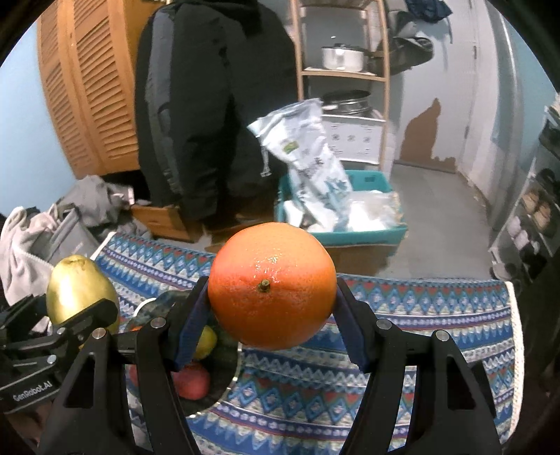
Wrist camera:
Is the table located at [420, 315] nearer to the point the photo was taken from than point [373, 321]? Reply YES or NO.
NO
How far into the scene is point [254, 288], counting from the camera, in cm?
8.5
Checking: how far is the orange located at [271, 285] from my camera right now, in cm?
8.4
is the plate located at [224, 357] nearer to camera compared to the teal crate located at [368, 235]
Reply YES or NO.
YES
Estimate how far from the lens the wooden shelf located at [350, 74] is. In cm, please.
51.9
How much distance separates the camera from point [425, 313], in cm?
30.4
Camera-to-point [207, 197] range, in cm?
62.0
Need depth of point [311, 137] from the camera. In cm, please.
55.4
